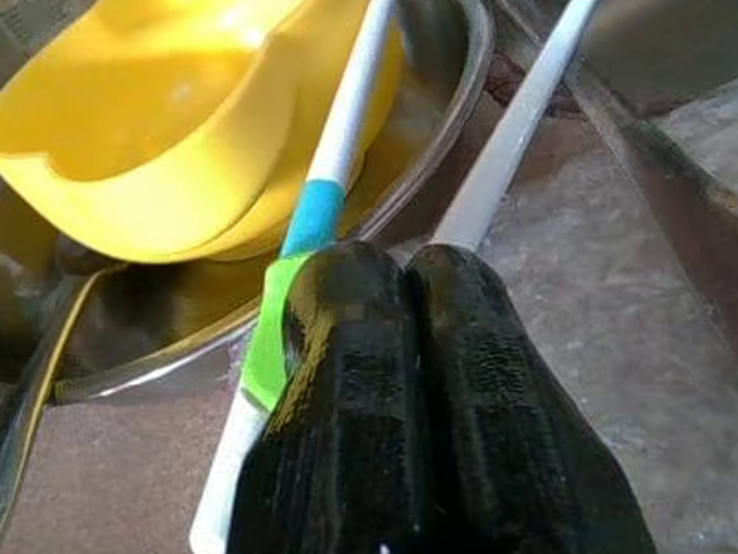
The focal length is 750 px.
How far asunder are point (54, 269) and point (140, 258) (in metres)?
0.08

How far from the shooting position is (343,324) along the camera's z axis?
73mm

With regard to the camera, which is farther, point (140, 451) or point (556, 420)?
point (140, 451)

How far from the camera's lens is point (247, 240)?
14.9cm

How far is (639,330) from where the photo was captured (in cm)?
11.6

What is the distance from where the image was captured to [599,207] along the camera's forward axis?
0.13 metres

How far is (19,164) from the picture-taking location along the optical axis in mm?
153

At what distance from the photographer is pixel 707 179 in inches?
4.97

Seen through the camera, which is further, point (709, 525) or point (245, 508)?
point (709, 525)

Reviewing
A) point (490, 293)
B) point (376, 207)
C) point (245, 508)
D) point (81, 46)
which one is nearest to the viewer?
point (245, 508)

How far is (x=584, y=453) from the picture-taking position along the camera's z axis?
0.214 feet

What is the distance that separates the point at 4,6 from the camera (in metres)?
0.30

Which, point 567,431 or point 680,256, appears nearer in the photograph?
point 567,431

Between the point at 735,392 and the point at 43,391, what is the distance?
0.402ft

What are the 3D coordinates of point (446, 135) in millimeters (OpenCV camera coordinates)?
(17, -31, 158)

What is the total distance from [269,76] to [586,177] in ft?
0.21

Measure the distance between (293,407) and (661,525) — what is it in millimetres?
60

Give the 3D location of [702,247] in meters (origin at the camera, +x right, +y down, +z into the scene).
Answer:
(0.054, -0.005, 0.119)

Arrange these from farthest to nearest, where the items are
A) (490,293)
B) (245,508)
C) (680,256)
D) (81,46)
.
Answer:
(81,46)
(680,256)
(490,293)
(245,508)

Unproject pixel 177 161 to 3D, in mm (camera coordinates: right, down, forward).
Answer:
(-34, -21, 128)

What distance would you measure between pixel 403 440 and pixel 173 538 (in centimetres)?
10.2

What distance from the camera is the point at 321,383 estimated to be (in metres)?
0.07
